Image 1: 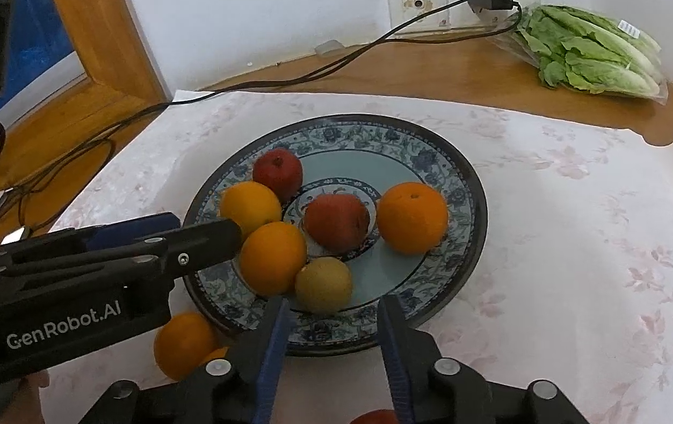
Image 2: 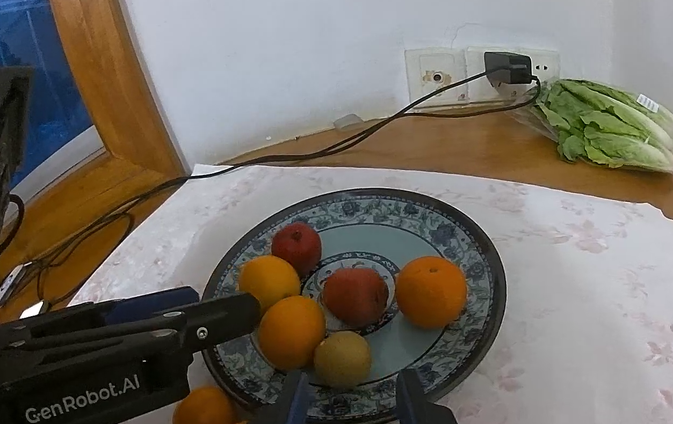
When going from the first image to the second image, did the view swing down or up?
Up.

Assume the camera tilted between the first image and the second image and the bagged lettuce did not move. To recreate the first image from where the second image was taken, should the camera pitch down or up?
Down.

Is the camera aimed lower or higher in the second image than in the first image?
Higher.

